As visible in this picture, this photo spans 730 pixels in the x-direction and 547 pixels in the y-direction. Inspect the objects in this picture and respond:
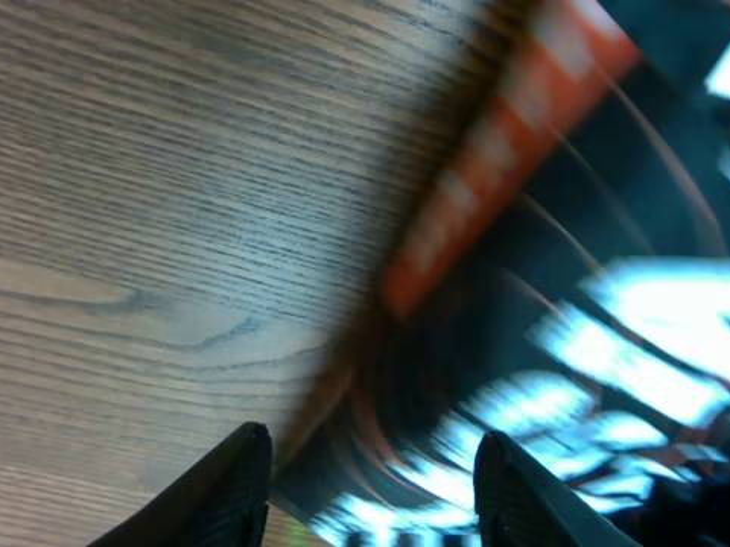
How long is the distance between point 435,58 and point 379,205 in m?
0.044

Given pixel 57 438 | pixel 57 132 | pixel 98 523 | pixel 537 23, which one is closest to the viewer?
pixel 537 23

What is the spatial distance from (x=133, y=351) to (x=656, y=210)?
0.179m

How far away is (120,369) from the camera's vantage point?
0.189 meters

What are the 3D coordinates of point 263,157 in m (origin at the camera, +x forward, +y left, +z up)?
(0.141, 0.028, 0.033)

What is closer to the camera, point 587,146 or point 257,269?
point 587,146

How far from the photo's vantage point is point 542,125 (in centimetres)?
12.5

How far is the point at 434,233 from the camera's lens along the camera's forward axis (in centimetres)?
14.7

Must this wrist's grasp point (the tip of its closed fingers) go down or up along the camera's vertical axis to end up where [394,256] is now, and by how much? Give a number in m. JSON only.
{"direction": "up", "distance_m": 0.040}

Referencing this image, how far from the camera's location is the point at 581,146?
125mm

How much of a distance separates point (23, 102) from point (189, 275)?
6.5 centimetres

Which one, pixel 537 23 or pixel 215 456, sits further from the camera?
pixel 537 23

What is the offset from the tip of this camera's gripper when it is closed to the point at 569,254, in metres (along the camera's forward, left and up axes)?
(0.042, -0.056, 0.039)

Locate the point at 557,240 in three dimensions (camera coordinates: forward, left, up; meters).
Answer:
(0.136, -0.054, 0.009)

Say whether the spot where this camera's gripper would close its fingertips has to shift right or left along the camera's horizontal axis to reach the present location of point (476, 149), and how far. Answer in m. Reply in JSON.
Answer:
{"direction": "right", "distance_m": 0.029}

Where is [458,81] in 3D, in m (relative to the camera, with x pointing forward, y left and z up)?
(0.127, -0.024, 0.050)

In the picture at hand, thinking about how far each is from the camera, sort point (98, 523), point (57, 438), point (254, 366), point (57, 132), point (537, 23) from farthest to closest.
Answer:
point (98, 523), point (57, 438), point (254, 366), point (57, 132), point (537, 23)

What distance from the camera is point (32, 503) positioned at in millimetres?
242

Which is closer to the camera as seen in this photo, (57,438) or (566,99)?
(566,99)

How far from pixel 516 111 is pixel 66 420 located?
209 millimetres

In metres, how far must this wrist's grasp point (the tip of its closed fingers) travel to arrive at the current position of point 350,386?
0.090

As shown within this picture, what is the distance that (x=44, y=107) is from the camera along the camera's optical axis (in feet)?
0.441

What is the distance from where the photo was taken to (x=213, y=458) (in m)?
0.077

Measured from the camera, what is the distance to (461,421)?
16.0cm

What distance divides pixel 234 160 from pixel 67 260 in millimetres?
69

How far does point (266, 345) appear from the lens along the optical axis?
0.180m

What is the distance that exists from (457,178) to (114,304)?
122mm
